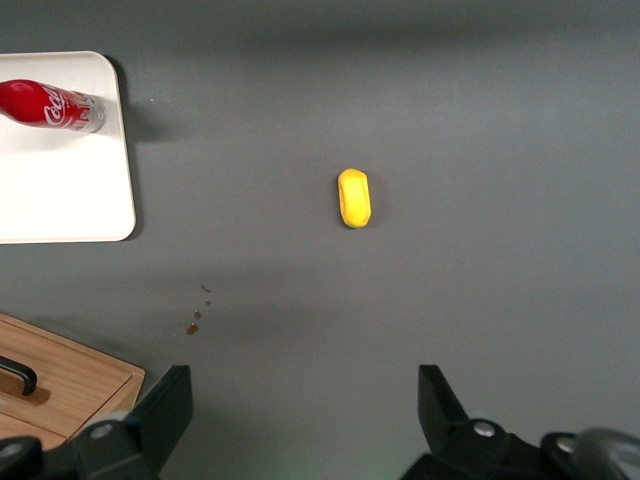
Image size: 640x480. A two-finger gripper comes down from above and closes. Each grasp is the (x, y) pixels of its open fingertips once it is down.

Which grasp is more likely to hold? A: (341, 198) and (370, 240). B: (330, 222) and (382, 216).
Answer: B

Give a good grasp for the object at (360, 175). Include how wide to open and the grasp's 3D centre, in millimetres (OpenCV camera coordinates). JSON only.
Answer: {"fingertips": [[333, 199], [375, 196]], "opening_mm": 60, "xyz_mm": [42, -60, 547]}

